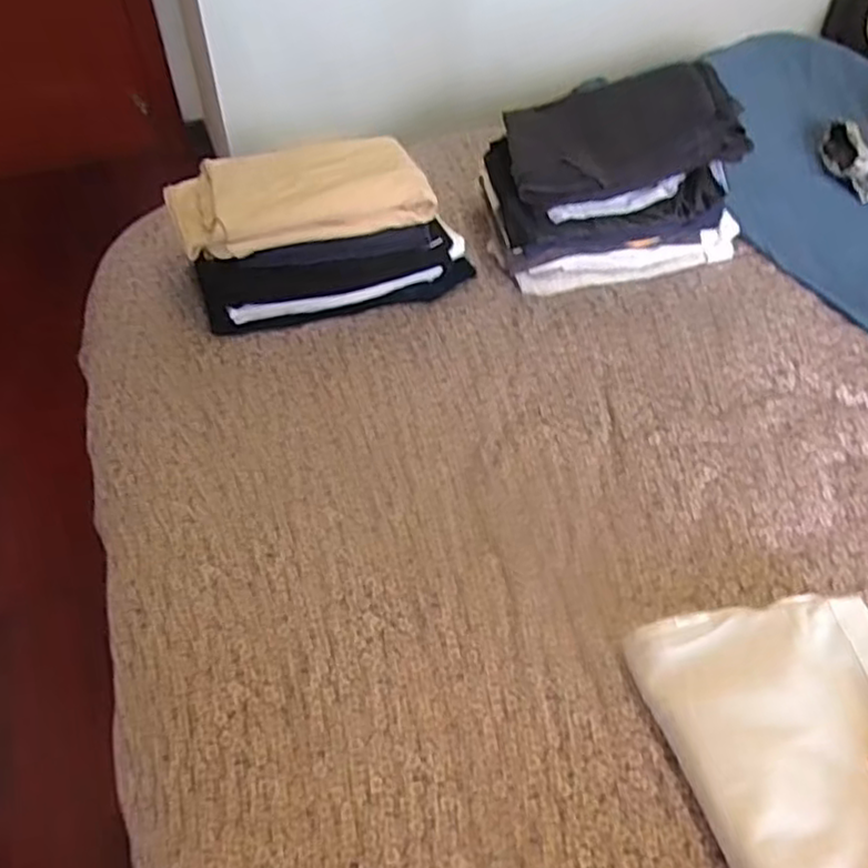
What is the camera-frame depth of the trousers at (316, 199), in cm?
83.3
